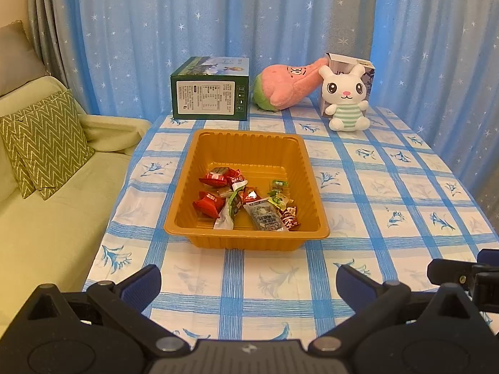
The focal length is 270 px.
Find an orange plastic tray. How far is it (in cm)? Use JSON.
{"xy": [265, 157], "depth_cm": 54.2}
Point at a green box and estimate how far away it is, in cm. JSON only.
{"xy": [209, 87], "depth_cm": 63.5}
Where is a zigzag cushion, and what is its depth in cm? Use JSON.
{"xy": [53, 149], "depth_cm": 91.5}
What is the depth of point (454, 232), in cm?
42.7
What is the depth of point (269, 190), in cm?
49.5
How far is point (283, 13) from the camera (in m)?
0.784
